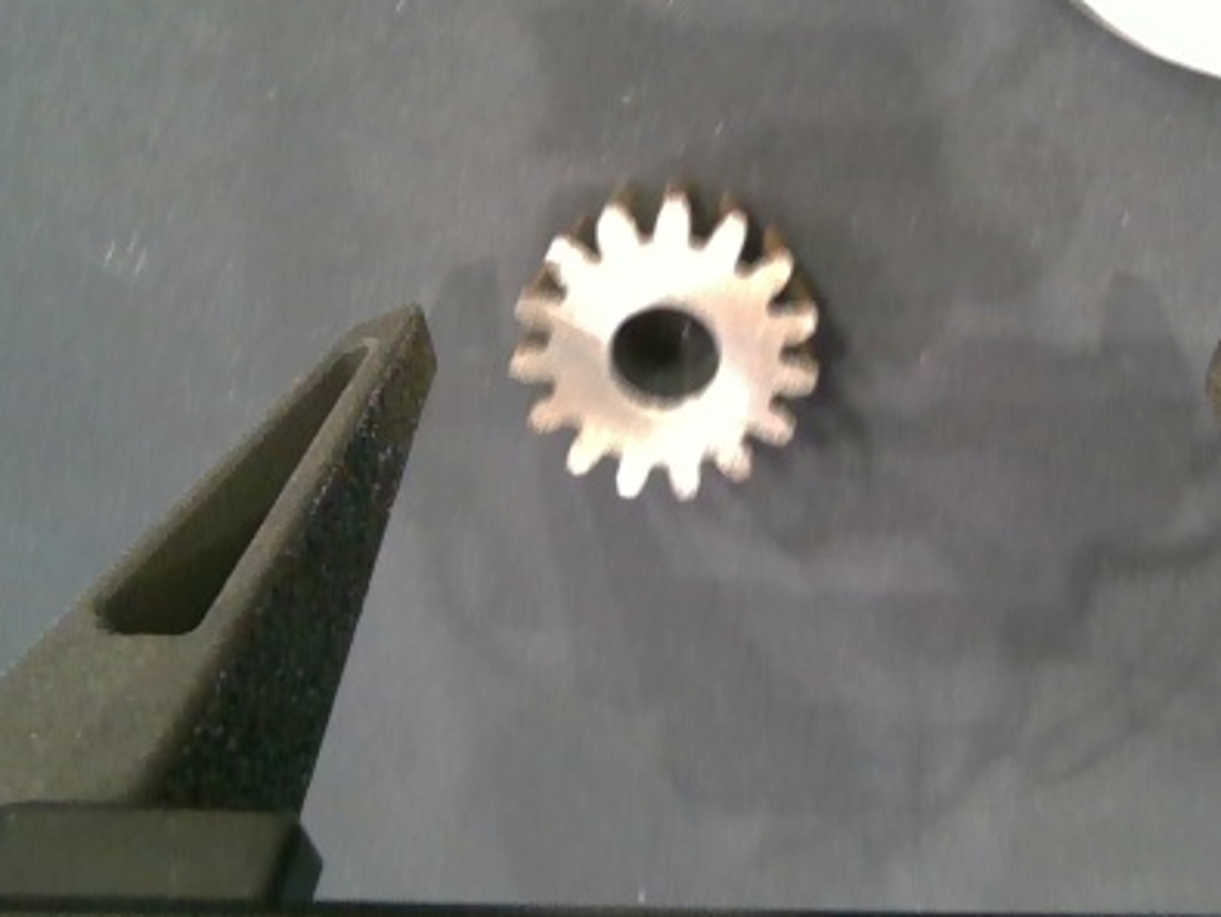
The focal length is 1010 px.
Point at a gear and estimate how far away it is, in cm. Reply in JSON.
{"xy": [670, 320], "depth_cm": 15.1}
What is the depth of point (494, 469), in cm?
17.0
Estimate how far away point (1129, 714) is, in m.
0.192
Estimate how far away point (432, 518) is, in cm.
17.2
